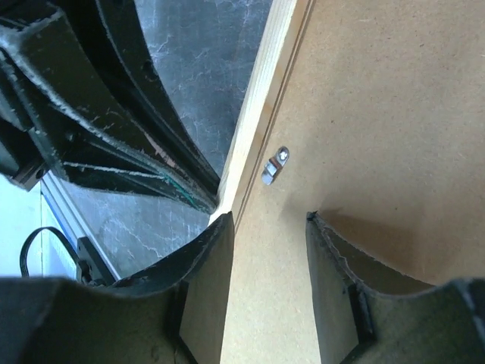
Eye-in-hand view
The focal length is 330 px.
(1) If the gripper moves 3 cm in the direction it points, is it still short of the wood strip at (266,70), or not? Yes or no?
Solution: yes
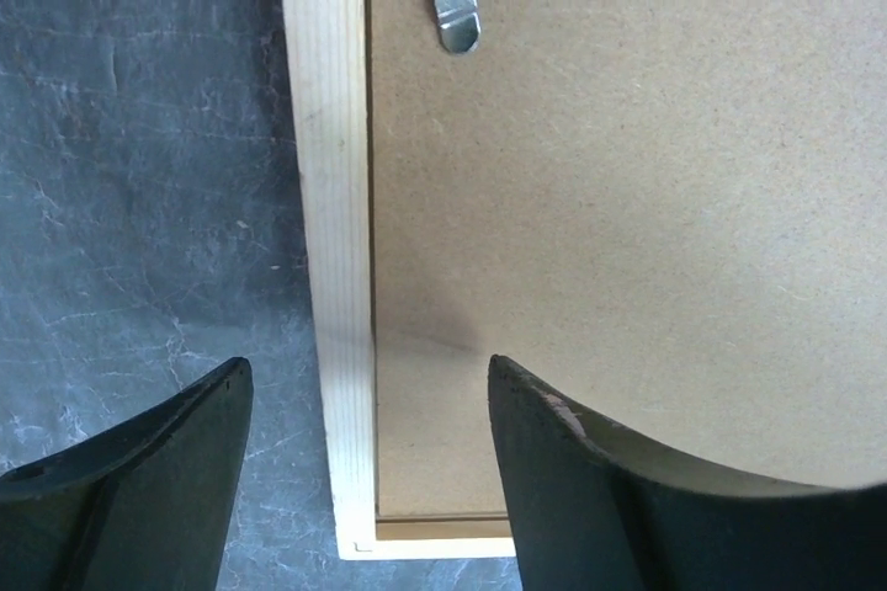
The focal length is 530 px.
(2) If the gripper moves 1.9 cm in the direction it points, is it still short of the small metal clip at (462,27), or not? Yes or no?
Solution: yes
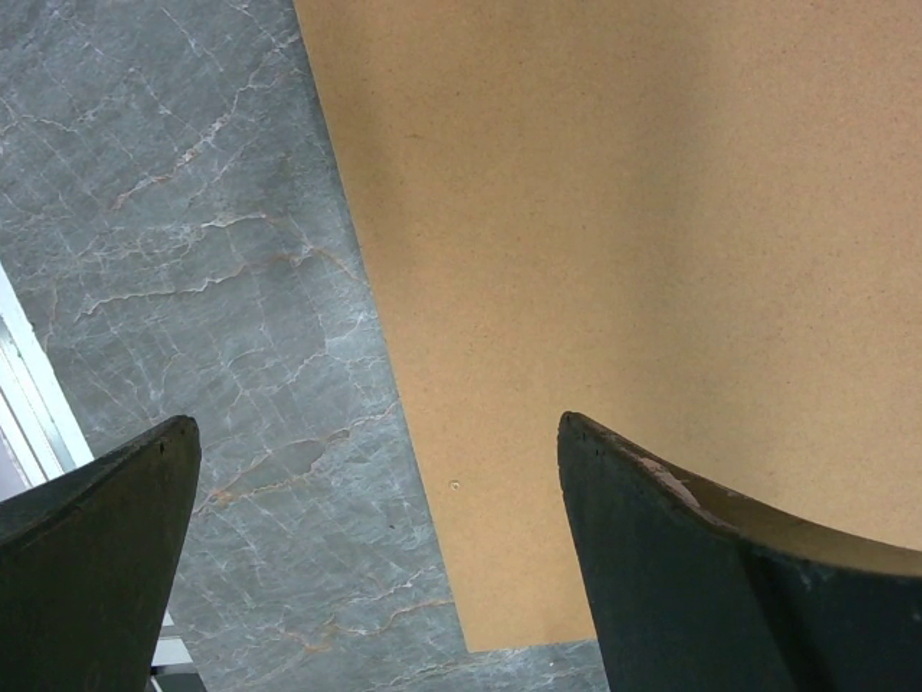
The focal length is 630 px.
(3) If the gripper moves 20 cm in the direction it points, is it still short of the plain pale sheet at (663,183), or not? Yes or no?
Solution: no
